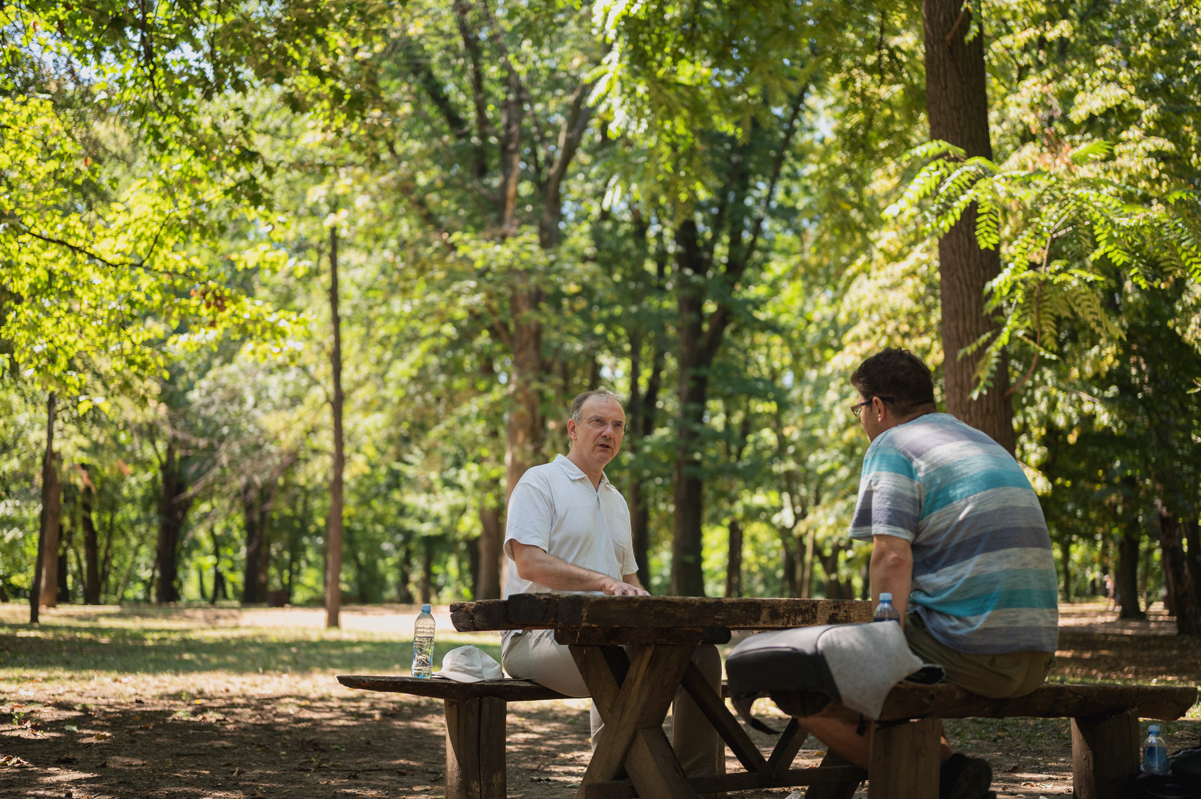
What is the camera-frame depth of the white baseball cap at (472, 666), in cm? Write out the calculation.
Opposite edges: (433, 673), (501, 666)
Actual size parallel to the image plane ≈ 29.7 cm
Apparent size = √((501 - 433)² + (673 - 666)²) = 68 px
Focal length ≈ 1010 px
Depth = focal length · actual size / apparent size = 1010 · 29.7 / 68 = 441.1 cm
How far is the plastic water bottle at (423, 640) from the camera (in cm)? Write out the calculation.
Opposite edges: (426, 603), (421, 678)
Actual size parallel to the image plane ≈ 35.0 cm
Apparent size = √((426 - 421)² + (678 - 603)²) = 75 px
Depth = focal length · actual size / apparent size = 1010 · 35.0 / 75 = 471.3 cm
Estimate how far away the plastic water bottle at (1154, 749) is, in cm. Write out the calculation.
Opposite edges: (1157, 724), (1151, 774)
Actual size parallel to the image plane ≈ 20.8 cm
Apparent size = √((1157 - 1151)² + (774 - 724)²) = 50 px
Depth = focal length · actual size / apparent size = 1010 · 20.8 / 50 = 420.2 cm
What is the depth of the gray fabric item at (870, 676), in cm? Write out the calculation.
Opposite edges: (837, 626), (877, 719)
Actual size parallel to the image plane ≈ 30.1 cm
Apparent size = √((877 - 837)² + (719 - 626)²) = 101 px
Depth = focal length · actual size / apparent size = 1010 · 30.1 / 101 = 301.0 cm
